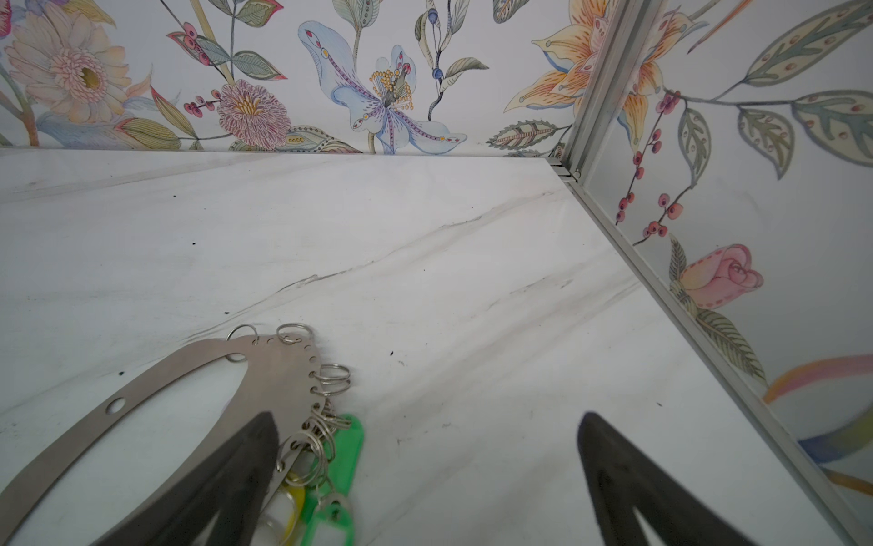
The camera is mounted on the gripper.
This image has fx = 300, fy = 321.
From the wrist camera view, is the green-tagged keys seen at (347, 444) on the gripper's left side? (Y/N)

Y.

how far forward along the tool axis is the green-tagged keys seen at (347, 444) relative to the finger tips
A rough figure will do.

The green-tagged keys seen at (347, 444) is 4 centimeters ahead.

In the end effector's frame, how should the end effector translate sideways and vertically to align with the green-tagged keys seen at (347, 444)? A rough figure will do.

The sideways and vertical offset from the gripper's axis to the green-tagged keys seen at (347, 444) is 4 centimeters to the left and 7 centimeters down.

